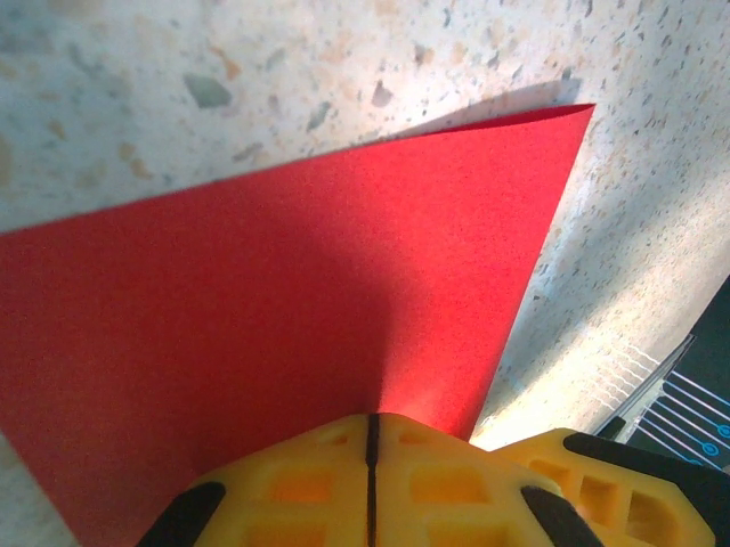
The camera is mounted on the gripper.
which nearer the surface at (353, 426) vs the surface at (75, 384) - the surface at (75, 384)
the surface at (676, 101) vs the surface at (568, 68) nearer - the surface at (568, 68)
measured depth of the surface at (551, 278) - 12.3 centimeters
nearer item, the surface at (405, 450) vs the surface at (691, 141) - the surface at (405, 450)
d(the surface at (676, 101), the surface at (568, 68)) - 6.4 centimeters
